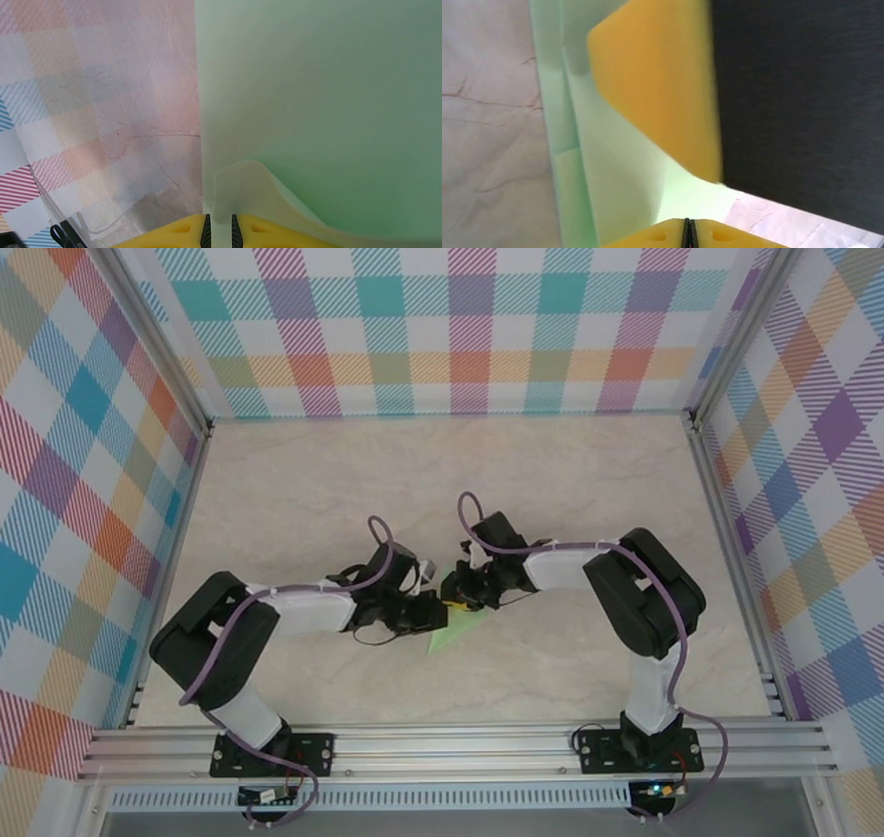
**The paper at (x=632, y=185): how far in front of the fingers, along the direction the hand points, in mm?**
13 millimetres.

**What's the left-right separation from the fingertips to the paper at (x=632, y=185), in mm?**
Estimate: 17 millimetres left.

